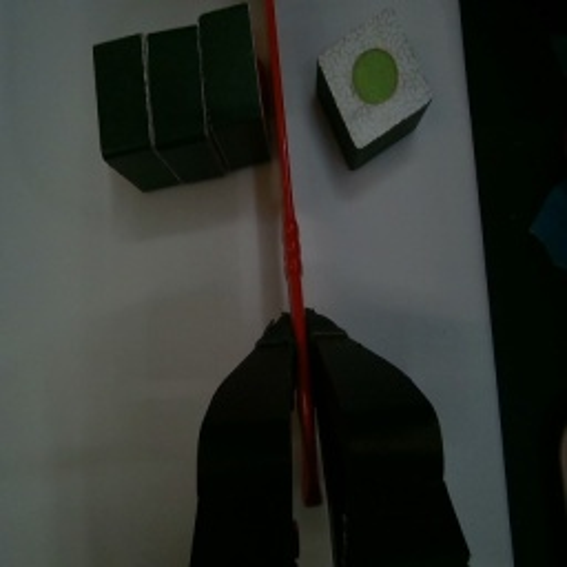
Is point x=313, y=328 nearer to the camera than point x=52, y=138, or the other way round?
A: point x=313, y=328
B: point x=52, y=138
A: point x=313, y=328
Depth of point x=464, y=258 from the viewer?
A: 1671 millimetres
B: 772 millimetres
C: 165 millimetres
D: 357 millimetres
C: 165 millimetres
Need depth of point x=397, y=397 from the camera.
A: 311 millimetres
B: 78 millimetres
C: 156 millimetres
B: 78 millimetres
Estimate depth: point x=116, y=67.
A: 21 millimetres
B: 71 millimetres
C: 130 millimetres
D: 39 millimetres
C: 130 millimetres
